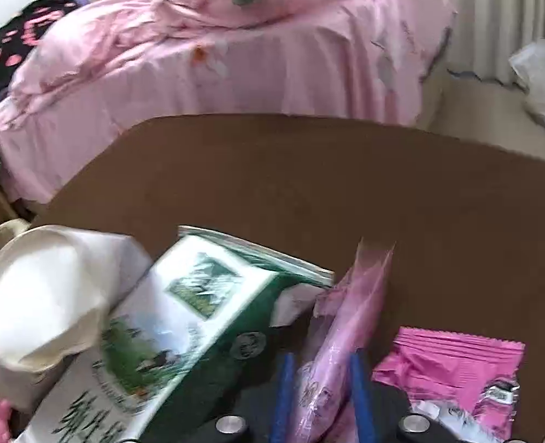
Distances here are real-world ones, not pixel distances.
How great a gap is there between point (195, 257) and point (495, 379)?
14.6cm

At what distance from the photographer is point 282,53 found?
0.367 meters

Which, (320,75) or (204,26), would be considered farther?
(204,26)

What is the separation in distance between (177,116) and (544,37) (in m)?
2.039

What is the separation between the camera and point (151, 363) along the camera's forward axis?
11.9 centimetres

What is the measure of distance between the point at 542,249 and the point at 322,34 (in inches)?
12.79

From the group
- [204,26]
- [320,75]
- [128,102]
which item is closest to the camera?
[320,75]

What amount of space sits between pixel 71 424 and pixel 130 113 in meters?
0.569

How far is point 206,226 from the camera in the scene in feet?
0.719

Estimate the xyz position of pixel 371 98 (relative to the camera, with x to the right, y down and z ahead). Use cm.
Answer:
(12.5, -16.8, 41.6)

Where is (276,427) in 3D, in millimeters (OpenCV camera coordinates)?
(0, 49, 71)

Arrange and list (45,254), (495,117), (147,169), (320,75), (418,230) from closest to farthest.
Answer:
(45,254), (418,230), (147,169), (320,75), (495,117)

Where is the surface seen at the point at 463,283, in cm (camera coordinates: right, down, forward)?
(10.2, 3.1, 15.8)

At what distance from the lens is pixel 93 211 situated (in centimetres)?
26.1

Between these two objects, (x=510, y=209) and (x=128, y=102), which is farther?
(x=128, y=102)

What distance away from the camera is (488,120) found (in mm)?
1259

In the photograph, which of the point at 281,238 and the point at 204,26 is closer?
the point at 281,238

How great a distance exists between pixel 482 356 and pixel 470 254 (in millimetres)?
70

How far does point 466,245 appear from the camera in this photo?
17.6cm

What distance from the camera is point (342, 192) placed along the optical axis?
226 mm

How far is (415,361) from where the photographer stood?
122 mm

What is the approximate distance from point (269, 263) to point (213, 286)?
0.087 ft

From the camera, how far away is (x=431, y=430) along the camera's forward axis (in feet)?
0.204
